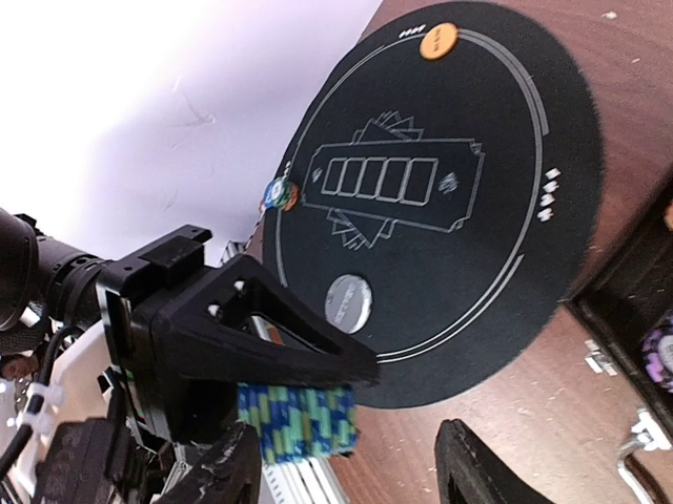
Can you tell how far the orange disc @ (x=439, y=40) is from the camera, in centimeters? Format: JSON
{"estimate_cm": 34.4}
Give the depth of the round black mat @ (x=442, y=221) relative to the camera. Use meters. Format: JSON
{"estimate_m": 0.307}
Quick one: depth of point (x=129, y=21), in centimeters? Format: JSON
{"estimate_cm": 37.4}
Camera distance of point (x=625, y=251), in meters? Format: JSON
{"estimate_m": 0.165}
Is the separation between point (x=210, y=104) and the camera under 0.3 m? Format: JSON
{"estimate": false}
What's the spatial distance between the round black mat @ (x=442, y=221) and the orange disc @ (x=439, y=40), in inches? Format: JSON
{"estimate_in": 8.4}
